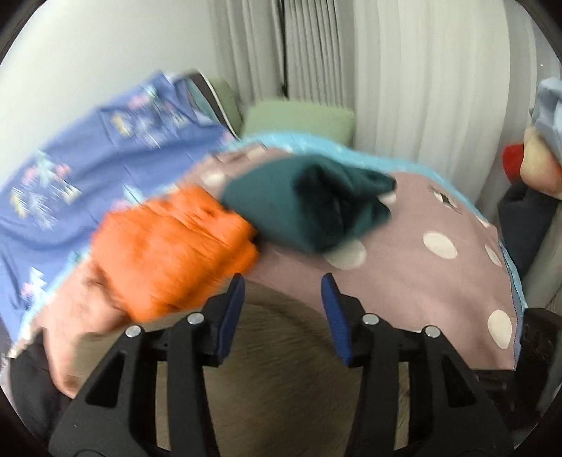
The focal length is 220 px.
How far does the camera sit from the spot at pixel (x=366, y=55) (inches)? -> I'd say 27.7 inches.
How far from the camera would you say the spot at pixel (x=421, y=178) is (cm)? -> That's 49.0 centimeters.
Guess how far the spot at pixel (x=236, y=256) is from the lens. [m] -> About 0.332 meters from the camera.
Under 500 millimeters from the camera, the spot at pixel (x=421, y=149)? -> No
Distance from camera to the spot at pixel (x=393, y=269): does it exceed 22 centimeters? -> Yes
